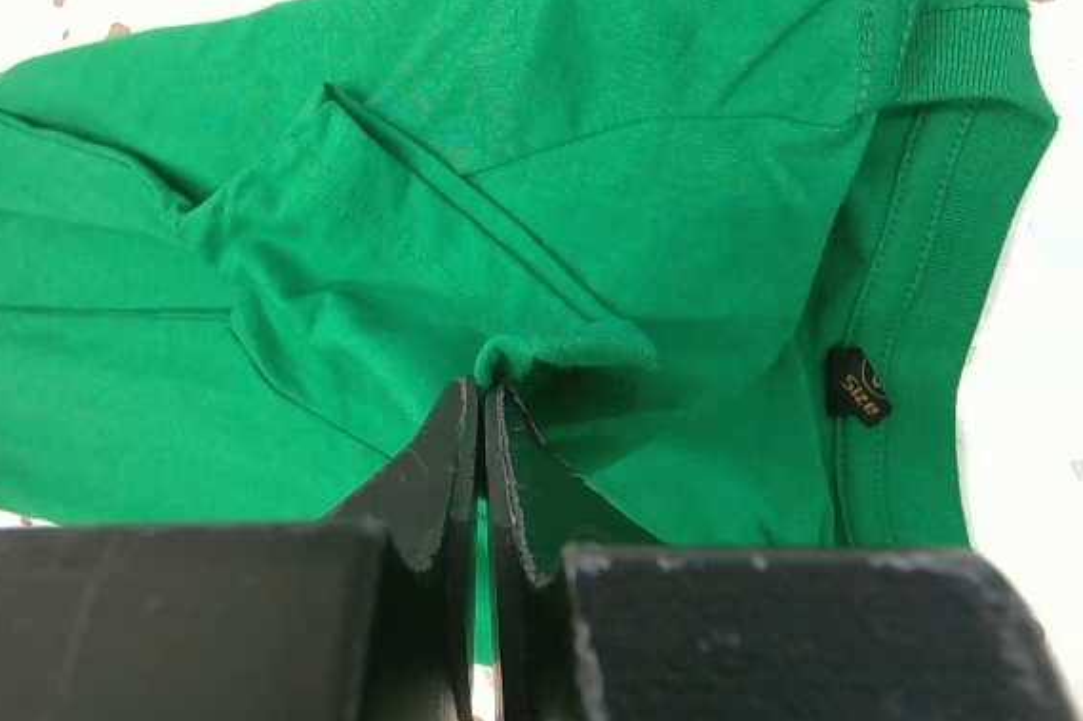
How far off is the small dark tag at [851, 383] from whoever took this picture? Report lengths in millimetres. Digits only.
176
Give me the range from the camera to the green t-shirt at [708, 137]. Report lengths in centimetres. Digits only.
16.9
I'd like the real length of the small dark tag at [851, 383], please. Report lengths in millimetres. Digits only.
17
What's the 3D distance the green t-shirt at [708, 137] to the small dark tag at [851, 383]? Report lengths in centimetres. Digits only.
6.7
